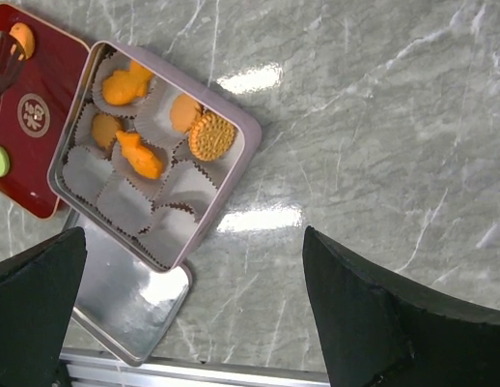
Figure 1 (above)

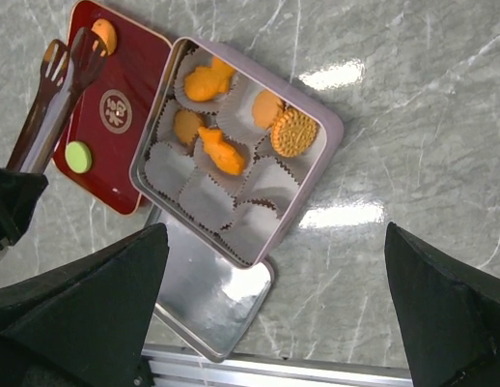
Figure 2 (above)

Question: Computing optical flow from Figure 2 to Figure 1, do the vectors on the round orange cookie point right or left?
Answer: Left

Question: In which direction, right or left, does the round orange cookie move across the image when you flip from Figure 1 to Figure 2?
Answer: Right

